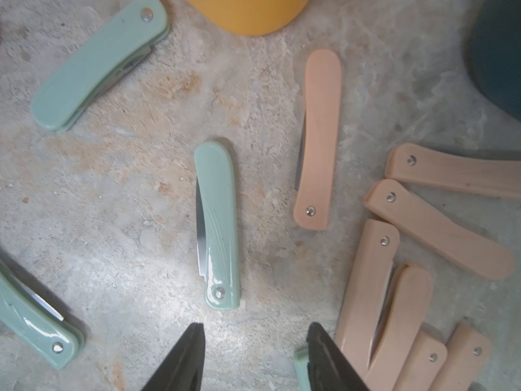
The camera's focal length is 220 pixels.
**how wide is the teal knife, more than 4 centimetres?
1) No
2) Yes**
1) No

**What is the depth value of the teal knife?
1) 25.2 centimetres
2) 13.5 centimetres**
2) 13.5 centimetres

